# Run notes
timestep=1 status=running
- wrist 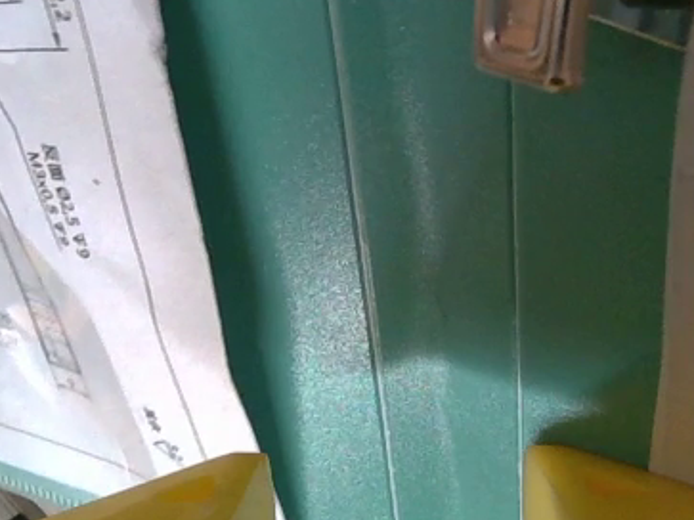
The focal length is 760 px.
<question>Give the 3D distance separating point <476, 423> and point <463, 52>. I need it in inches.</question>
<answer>1.9 inches.</answer>
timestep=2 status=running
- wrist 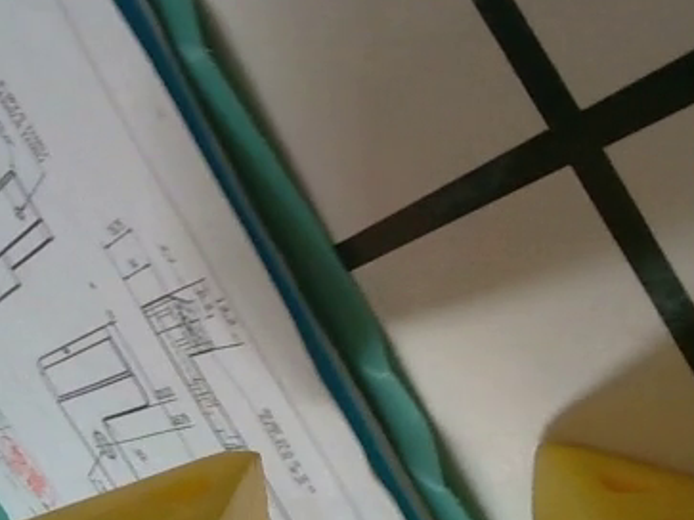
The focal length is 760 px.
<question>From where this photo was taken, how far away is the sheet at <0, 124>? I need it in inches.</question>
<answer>5.5 inches.</answer>
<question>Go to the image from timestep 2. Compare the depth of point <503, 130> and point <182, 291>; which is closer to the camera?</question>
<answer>Point <503, 130>.</answer>
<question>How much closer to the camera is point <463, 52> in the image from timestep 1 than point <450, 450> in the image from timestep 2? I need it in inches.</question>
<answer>1.2 inches.</answer>
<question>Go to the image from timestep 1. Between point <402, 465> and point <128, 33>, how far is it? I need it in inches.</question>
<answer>2.7 inches.</answer>
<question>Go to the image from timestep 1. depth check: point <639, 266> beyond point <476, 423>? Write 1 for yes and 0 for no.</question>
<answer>0</answer>
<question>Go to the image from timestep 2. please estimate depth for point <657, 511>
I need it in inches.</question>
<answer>2.8 inches.</answer>
